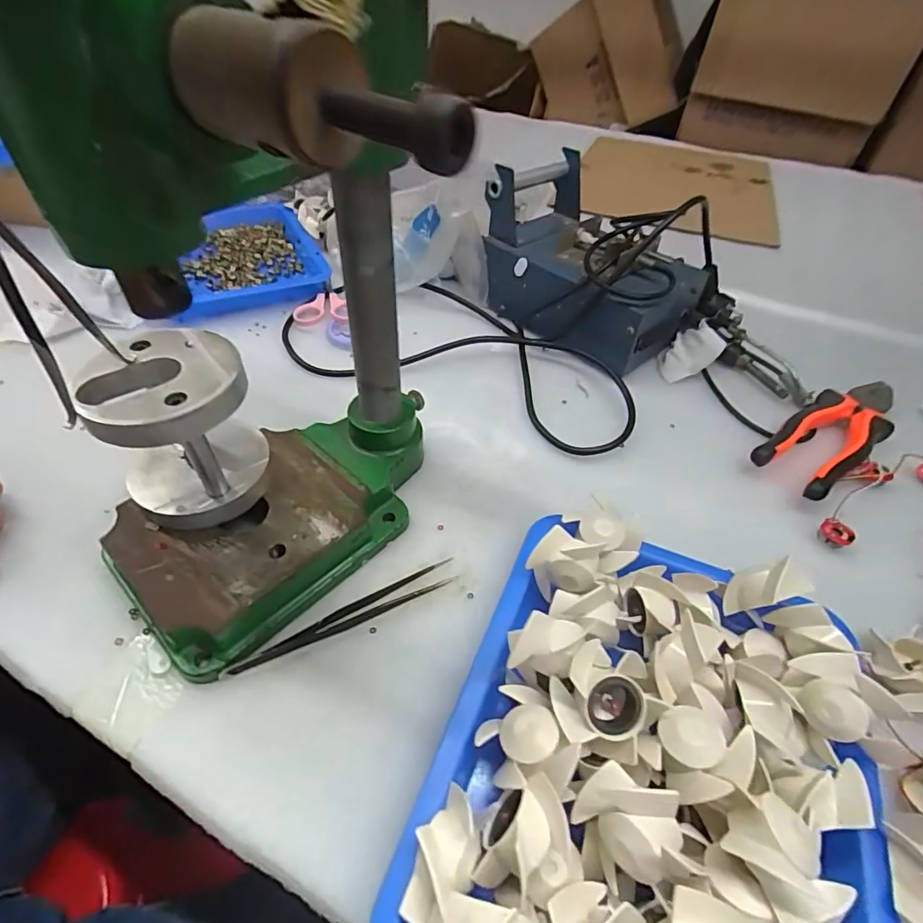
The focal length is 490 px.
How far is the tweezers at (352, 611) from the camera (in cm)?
27.2
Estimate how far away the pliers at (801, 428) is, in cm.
37.7
